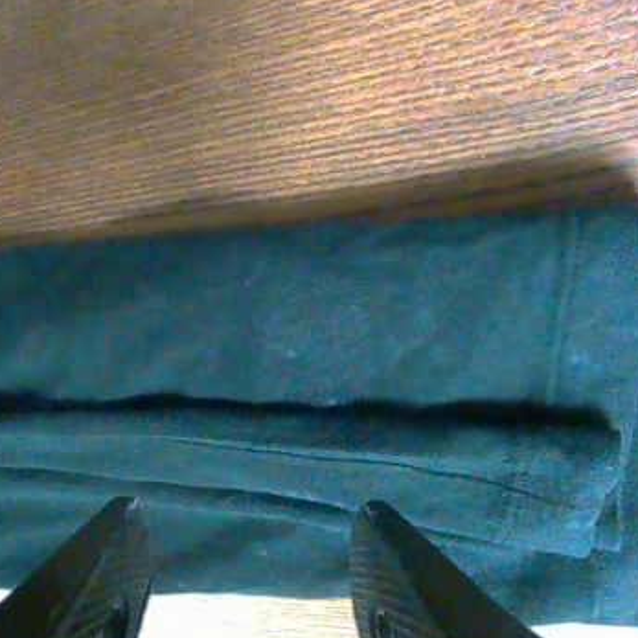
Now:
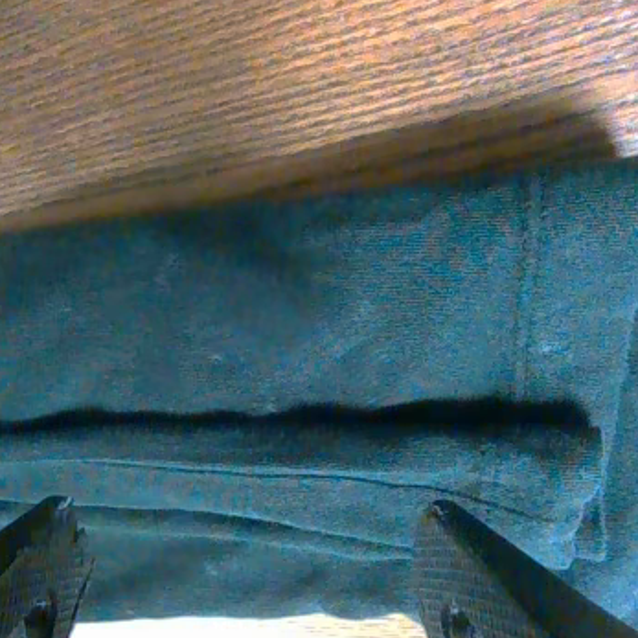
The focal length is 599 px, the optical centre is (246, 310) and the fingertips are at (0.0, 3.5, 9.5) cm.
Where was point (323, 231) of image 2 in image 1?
[393, 249]
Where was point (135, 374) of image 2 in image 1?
[214, 364]
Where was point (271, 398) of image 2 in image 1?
[334, 391]
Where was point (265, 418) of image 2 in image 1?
[327, 409]
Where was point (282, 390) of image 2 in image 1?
[344, 385]
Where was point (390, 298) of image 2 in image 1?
[446, 308]
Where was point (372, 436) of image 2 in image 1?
[421, 428]
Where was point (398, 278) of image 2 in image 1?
[453, 291]
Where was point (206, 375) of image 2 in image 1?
[278, 369]
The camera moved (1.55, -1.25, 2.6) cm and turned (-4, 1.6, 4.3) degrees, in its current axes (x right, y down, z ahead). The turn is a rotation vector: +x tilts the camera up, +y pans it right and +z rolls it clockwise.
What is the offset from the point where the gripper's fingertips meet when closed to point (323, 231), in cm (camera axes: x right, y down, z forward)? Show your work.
Match in image 1: (393, 249)
Lens distortion: small
Without the rotation = (393, 249) rotated by (4, -1.6, -4.3) degrees = (370, 197)
Shift in x = 370 - 323 = 47 px
Pixels from centre = 370 - 246 = 124 px
Depth = (focal length * move right - pixels from centre * move ahead) / shift = (599 * 1.55 - 124 * 2.6) / 47 = (928.45 - 322.4) / 47 = 606.05 / 47 = 12.9 cm
Right of the camera = (x - centre x) * depth / focal length = (323 - 246) * 12.9 / 599 = 1.7 cm
Down from the camera = (y - centre y) * depth / focal length = (231 - 310) * 12.9 / 599 = -1.7 cm
Offset = (right, down, depth) - fingertips = (1.7, -1.7, 12.9) - (0.0, 3.5, 9.5) = (1.7, -5.2, 3.4) cm
Would closing now pinch that exact spot? no
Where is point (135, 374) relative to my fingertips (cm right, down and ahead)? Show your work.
Match in image 1: (214, 364)
Lens distortion: small
Without the rotation = (214, 364) rotated by (4, -1.6, -4.3) degrees = (200, 325)
Shift in x = 200 - 135 = 65 px
Pixels from centre = 200 - 246 = -46 px
Depth = (focal length * move right - pixels from centre * move ahead) / shift = (599 * 1.55 - (-46) * 2.6) / 65 = (928.45 - (-119.6)) / 65 = 1048.05 / 65 = 16.1 cm
Right of the camera = (x - centre x) * depth / focal length = (135 - 246) * 16.1 / 599 = -3.0 cm
Down from the camera = (y - centre y) * depth / focal length = (374 - 310) * 16.1 / 599 = 1.7 cm
Offset = (right, down, depth) - fingertips = (-3.0, 1.7, 16.1) - (0.0, 3.5, 9.5) = (-3.0, -1.8, 6.6) cm
Would closing now pinch that exact spot? no
